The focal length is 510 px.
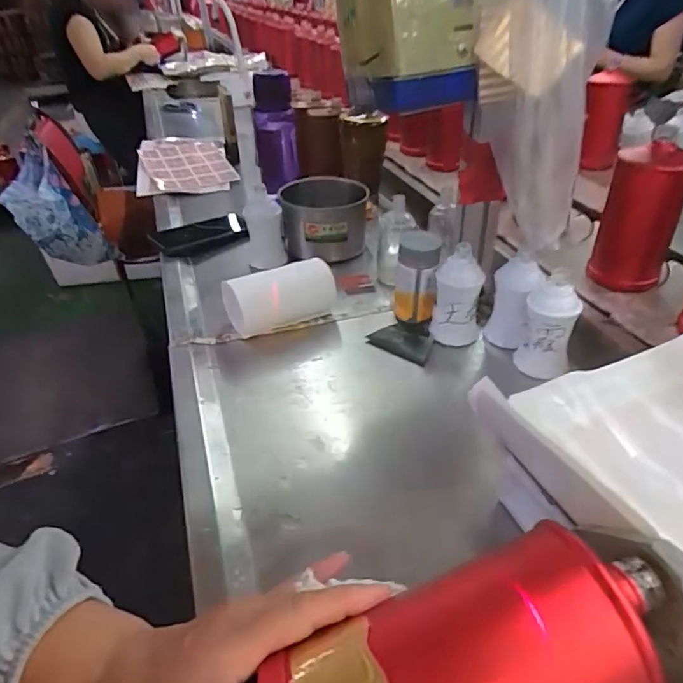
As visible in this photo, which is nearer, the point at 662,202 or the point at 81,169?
the point at 662,202

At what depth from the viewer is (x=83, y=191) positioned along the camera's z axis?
1.602 metres

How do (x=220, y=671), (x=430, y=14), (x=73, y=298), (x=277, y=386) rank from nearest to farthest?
1. (x=220, y=671)
2. (x=430, y=14)
3. (x=277, y=386)
4. (x=73, y=298)

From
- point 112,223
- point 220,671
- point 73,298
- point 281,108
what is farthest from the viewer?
point 73,298

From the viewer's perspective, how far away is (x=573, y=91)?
0.448 meters

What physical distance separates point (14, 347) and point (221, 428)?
1778mm

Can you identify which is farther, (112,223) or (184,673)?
(112,223)

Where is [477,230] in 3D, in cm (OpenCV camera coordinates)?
(17.2, -14.1, 64.0)

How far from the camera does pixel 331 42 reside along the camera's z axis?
1.511 metres

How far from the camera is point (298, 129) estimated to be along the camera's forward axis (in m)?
1.079

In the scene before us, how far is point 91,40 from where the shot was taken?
79.14 inches

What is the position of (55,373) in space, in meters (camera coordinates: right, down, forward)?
(-1.010, 0.114, 1.837)

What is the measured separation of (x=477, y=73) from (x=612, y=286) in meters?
0.357

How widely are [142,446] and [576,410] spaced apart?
1.086m

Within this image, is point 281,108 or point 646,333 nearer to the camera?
point 646,333

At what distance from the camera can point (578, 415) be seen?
0.411m

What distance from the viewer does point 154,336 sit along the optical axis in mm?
1740

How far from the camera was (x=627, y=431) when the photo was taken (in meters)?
0.408

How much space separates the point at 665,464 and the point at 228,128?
114.6 cm

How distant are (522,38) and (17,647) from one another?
1.842 ft

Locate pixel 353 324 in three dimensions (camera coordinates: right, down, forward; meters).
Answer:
(0.016, -0.021, 0.657)

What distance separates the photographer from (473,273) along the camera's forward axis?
57.5cm

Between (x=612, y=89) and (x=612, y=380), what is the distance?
783mm
